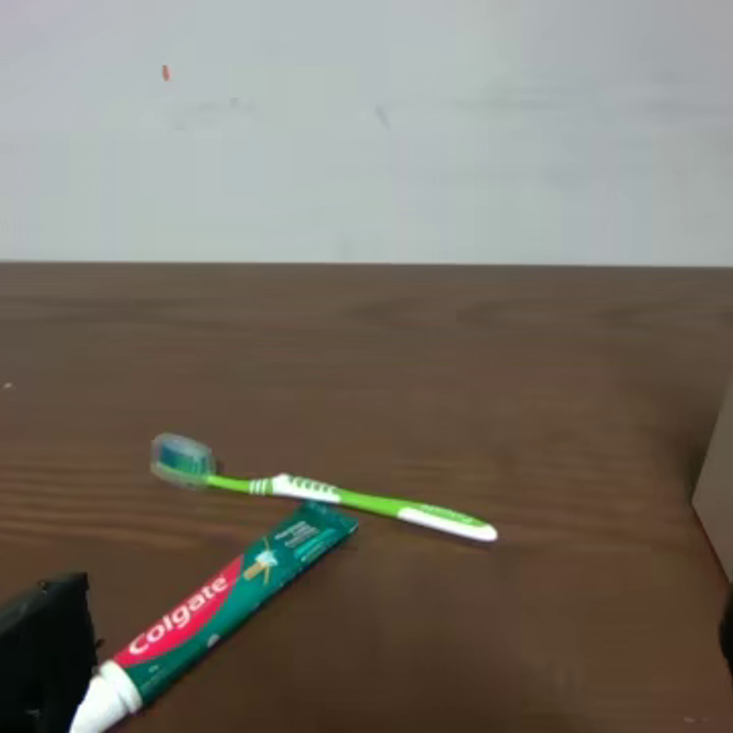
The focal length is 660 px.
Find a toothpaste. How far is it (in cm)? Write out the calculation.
Pixel: (153, 660)
Edges: (190, 597), (222, 637)
Apparent size = sqrt((222 - 190)^2 + (637 - 597)^2) = 51 px
Physical size ≈ 2.1 cm
Depth = focal length * physical size / apparent size = 660 * 2.1 / 51 = 27.2 cm
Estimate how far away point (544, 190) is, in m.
0.578
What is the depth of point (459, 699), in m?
0.258
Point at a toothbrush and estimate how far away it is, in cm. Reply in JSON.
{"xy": [180, 457], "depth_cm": 35.6}
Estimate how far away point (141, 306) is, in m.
0.551
